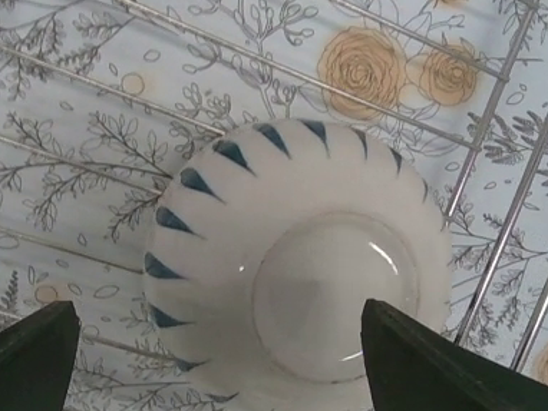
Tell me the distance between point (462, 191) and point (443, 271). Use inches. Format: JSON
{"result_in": 3.3}
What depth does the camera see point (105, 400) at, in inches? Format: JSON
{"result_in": 9.2}
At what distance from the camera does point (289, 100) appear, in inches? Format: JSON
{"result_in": 9.5}
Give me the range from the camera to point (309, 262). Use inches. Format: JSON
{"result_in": 6.7}
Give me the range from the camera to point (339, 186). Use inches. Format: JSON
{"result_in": 6.9}
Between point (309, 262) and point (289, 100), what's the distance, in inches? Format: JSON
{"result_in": 3.7}
